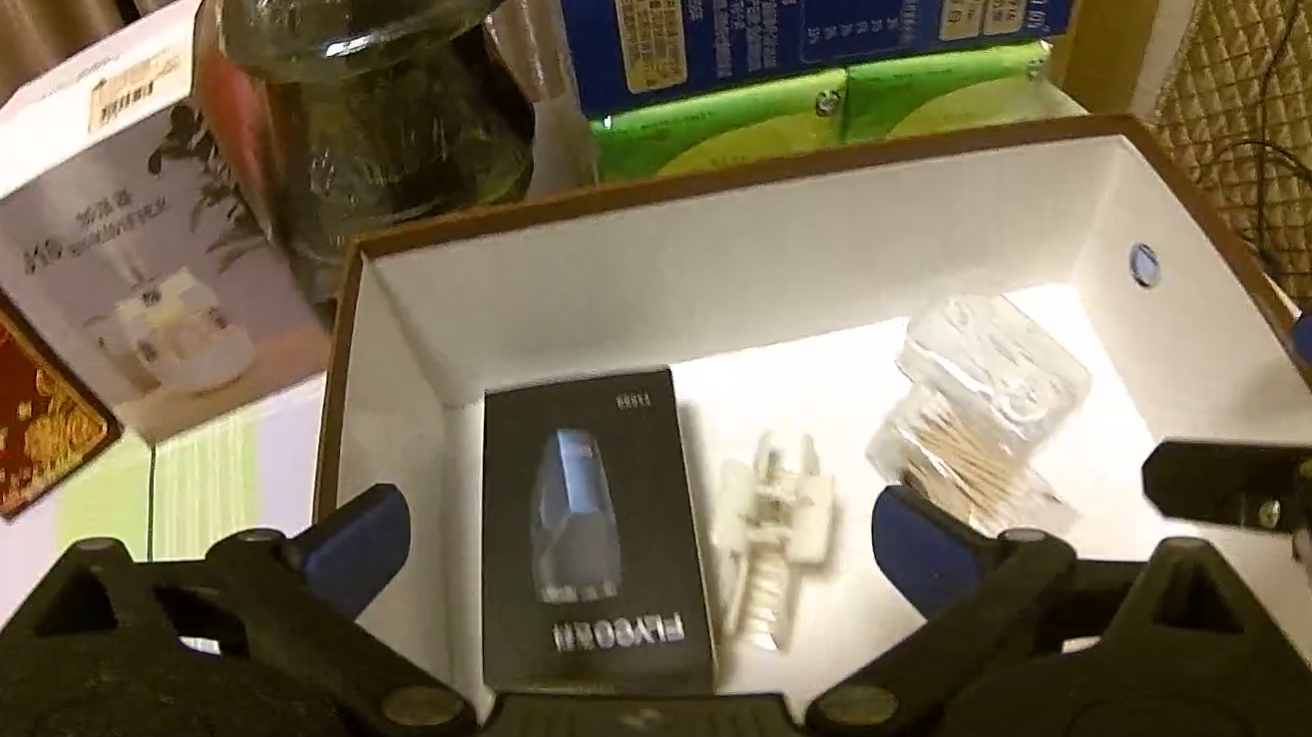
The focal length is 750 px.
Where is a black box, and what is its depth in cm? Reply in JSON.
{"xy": [593, 584], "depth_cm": 24.8}
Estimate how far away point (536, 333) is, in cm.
32.4
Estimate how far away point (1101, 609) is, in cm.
7.8
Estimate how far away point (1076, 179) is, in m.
0.30
